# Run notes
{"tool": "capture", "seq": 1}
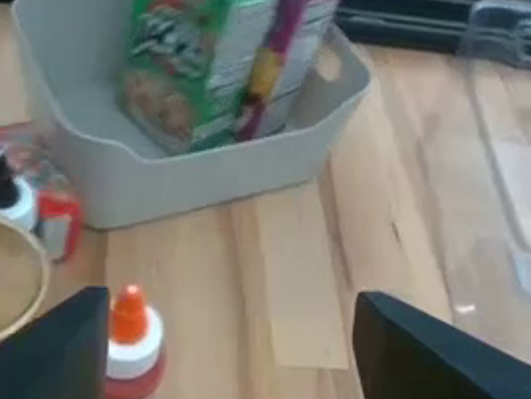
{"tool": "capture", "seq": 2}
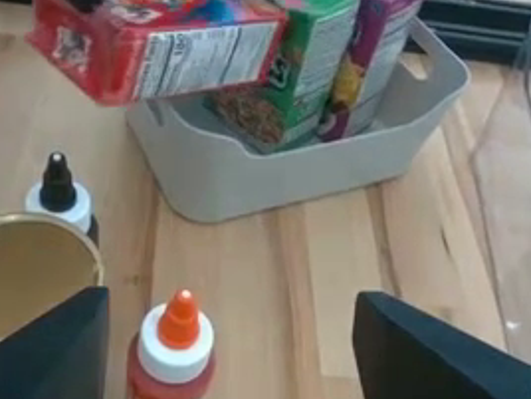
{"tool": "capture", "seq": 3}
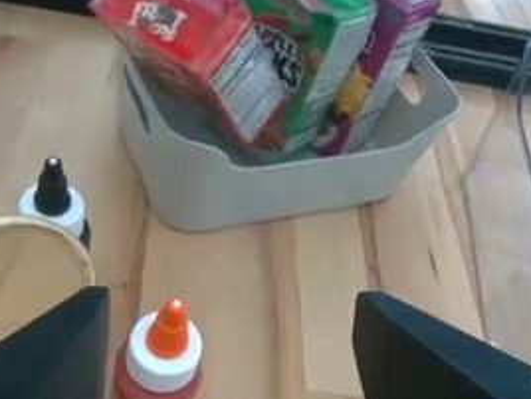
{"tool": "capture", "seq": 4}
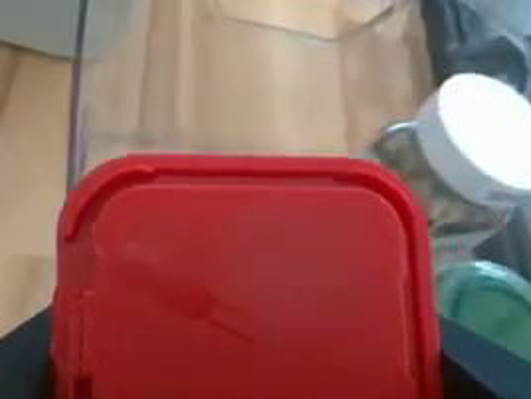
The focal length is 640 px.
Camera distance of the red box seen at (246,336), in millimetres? 75
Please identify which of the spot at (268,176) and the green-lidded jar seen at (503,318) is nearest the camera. spot at (268,176)
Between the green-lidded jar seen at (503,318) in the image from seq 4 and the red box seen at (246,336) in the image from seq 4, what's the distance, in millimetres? 127
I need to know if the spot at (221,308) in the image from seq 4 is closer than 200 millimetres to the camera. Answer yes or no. yes
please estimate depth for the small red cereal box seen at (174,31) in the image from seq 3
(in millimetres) 313
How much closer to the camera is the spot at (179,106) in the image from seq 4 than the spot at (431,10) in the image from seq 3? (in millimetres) 93
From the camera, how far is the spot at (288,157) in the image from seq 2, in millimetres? 380
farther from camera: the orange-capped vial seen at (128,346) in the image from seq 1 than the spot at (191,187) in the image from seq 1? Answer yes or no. no
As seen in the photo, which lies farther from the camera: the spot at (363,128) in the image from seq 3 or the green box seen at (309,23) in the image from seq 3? spot at (363,128) in the image from seq 3
